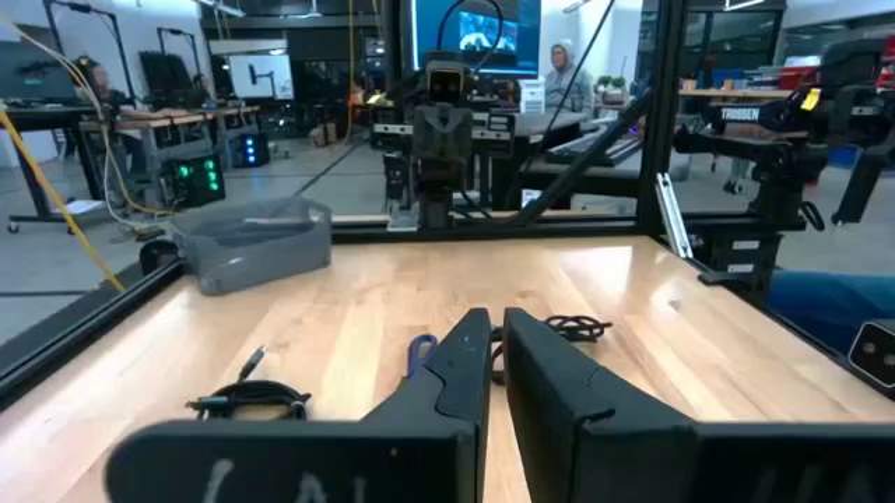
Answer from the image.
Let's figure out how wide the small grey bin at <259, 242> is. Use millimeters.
184 mm
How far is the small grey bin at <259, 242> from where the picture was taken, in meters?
Approximately 0.608 m.
